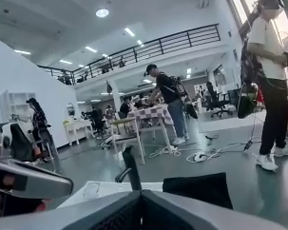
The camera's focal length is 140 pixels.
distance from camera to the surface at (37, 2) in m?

4.00

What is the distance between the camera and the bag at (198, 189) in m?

0.42

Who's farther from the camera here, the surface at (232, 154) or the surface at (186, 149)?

surface at (186, 149)

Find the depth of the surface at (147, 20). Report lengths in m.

6.30

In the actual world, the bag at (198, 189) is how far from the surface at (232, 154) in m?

1.56

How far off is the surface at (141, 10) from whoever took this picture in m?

5.81

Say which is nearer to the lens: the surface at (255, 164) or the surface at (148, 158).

surface at (255, 164)

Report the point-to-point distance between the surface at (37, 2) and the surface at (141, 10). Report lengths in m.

4.43

